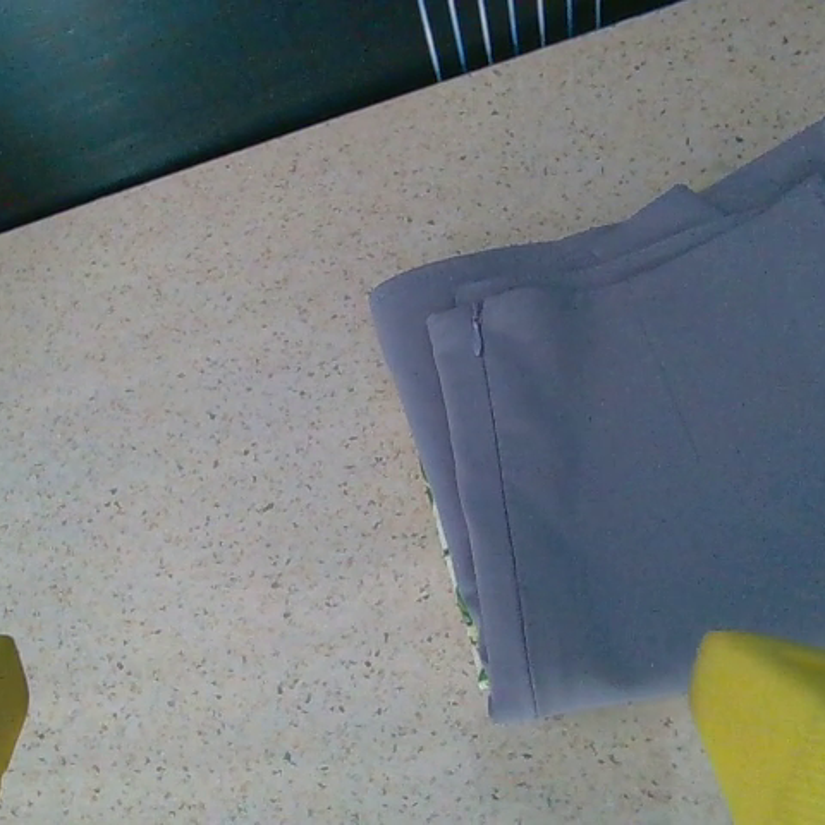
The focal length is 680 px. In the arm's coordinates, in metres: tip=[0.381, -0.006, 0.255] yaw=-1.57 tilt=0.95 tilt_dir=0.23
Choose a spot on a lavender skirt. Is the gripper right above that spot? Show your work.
Lavender skirt: pixel (671, 499)
Spot straight below the gripper: (505, 717)
Gap right in the picture ≈ 0.072 m
Gap up in the picture ≈ 0.078 m
Picture right, in the arm's axes = (cos(yaw), sin(yaw)) = (cos(-1.57), sin(-1.57)) = (0.001, -1.000)
Picture up, in the arm's axes = (-sin(yaw), cos(yaw)) = (1.000, 0.001)
Move = gap right · picture right + gap up · picture up = 0.072 · (0.001, -1.000) + 0.078 · (1.000, 0.001) = (0.078, -0.072) m
Goal = tip + move = (0.381, -0.006) + (0.078, -0.072) = (0.459, -0.078) m
Length of the move = √(0.078² + (-0.072)²) = 0.106 m
Lined up (within 0.02 m)? 0.106 ≥ 0.02, so no
